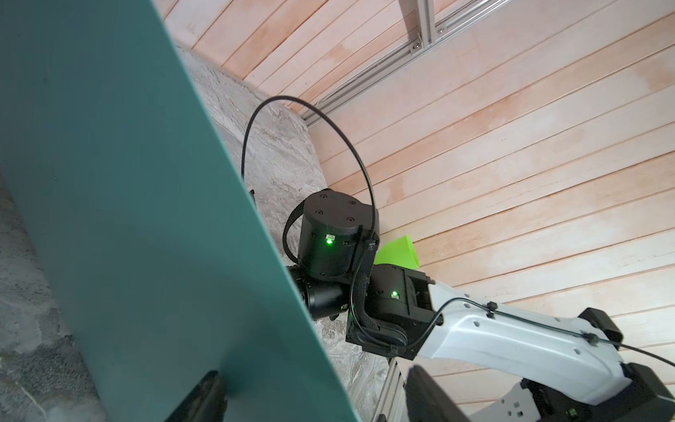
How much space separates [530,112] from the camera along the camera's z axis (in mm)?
695

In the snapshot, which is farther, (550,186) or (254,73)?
(550,186)

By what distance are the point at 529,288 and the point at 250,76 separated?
81.4 cm

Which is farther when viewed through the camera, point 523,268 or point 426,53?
point 426,53

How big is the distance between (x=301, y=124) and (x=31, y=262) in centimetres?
66.3

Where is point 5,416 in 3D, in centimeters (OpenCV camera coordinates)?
(-21.0, 12.1, 14.6)

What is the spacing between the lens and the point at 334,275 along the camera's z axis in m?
0.244

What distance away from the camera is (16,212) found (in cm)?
18.5

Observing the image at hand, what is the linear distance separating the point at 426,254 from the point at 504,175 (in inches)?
10.37

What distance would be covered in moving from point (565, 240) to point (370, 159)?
1.648 ft

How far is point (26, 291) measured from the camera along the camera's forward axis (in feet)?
0.573

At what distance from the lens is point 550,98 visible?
0.683 metres

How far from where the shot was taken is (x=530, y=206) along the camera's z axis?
2.294 feet

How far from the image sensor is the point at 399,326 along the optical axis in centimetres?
26.2

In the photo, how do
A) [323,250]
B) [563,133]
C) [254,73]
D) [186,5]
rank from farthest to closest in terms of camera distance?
[563,133] > [254,73] > [186,5] > [323,250]

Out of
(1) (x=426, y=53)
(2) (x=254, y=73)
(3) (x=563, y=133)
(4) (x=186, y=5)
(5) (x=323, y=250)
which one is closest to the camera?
(5) (x=323, y=250)

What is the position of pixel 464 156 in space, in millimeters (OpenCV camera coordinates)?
(323, -128, 744)

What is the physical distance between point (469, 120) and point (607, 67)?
0.264 meters

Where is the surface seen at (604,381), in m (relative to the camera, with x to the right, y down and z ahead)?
(0.248, 0.150, 0.269)

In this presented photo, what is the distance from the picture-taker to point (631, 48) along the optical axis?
2.092ft

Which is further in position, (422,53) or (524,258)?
(422,53)

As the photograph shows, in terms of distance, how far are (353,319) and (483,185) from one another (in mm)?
615

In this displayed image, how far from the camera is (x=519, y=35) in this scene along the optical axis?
69.9cm
